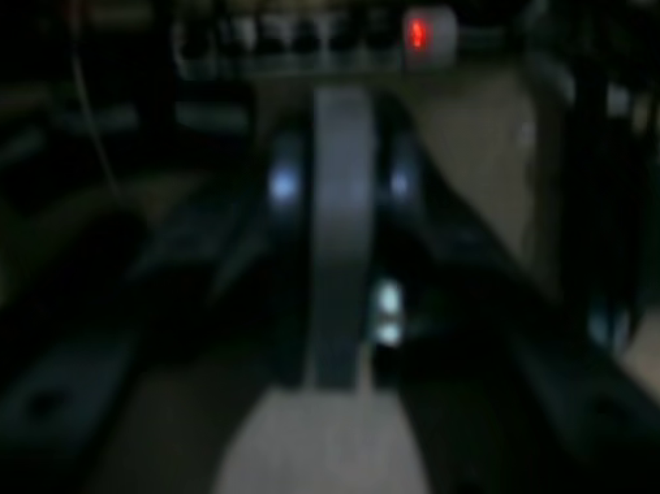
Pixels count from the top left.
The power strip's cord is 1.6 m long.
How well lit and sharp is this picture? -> Very dark and blurry.
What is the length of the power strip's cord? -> 1.6 m
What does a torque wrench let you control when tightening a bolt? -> How much torque is applied
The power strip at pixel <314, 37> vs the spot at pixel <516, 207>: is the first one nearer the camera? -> Yes
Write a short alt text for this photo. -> A dim, blurry view past dark gripper parts toward a floor with a power strip on it.
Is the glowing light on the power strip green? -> No, it's red.
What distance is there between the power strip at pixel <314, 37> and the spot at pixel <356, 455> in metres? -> ~0.553 m
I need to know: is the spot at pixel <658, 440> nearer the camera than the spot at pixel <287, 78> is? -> Yes
